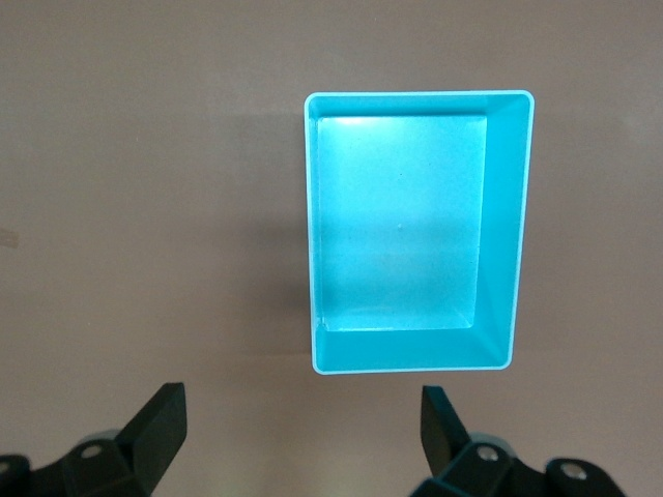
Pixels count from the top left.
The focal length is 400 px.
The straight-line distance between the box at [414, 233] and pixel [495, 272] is 11.5 centimeters.
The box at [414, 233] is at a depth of 54.6 centimeters.
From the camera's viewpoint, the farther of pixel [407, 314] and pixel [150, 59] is pixel [407, 314].
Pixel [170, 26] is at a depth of 47.9 centimeters.
